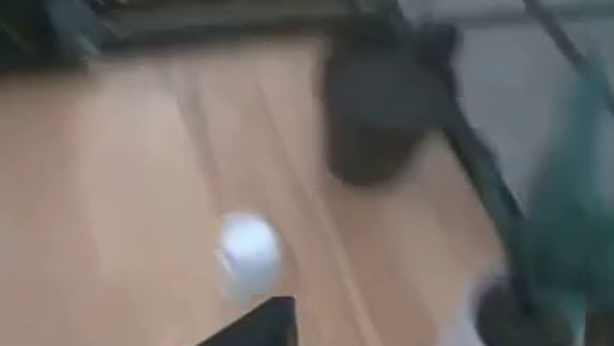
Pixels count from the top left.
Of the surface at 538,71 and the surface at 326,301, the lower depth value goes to the surface at 326,301.
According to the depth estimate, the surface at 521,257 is 362 mm from the camera.
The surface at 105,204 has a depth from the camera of 505 mm.
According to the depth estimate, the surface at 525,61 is 2047 mm from the camera.
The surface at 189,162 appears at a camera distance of 540 mm.
